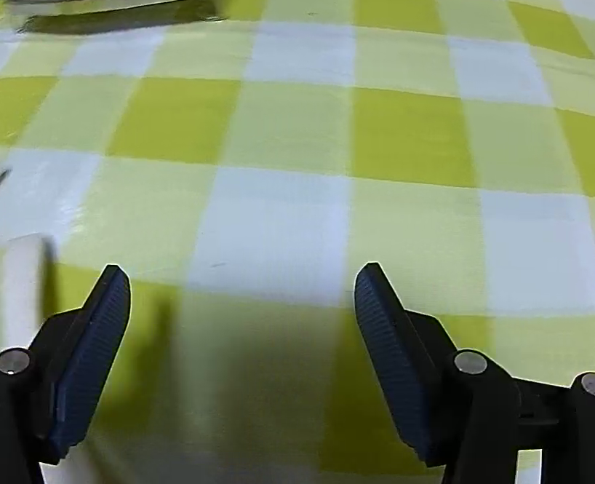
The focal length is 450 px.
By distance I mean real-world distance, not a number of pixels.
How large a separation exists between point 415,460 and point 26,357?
11.7 centimetres

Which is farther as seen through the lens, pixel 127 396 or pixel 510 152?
pixel 510 152

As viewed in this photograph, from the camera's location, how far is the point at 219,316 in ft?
0.513

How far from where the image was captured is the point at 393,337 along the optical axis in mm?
97

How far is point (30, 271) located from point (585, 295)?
220mm

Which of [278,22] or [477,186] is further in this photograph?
[278,22]

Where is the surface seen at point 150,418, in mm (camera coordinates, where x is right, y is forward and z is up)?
(-47, 137, -61)

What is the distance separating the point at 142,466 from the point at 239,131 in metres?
0.147

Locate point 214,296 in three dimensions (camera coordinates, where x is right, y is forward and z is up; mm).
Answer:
(-29, 160, -20)

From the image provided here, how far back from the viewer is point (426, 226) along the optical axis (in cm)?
17.4

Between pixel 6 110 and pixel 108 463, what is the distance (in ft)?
0.660

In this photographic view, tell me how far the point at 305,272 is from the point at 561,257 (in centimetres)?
10.7

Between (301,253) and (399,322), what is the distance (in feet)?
0.244

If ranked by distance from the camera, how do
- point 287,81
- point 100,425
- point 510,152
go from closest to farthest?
point 100,425, point 510,152, point 287,81

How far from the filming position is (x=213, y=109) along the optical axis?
0.679ft

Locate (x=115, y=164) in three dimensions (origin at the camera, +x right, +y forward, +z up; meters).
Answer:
(-0.083, 0.190, 0.034)

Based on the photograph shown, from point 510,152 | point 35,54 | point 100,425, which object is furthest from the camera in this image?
point 35,54

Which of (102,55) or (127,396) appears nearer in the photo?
(127,396)

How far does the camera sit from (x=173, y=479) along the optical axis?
4.99 inches

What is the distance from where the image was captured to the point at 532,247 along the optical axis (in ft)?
0.552

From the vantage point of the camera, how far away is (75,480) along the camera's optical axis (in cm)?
11.7

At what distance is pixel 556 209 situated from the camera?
0.177 m

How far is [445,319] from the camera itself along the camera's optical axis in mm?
155
